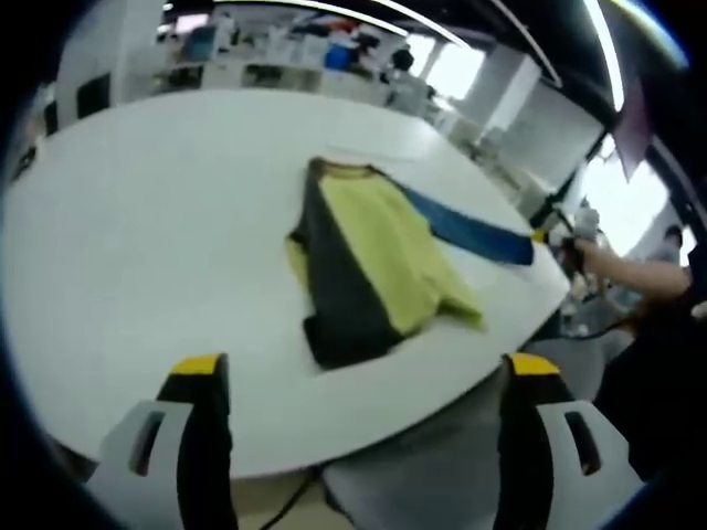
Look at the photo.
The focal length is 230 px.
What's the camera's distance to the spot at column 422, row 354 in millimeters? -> 281
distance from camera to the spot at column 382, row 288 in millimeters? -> 314
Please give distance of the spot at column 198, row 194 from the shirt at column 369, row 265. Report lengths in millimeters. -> 308
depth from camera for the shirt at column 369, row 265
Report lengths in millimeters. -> 337
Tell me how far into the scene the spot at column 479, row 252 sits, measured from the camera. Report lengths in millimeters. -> 480
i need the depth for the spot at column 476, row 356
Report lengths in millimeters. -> 305
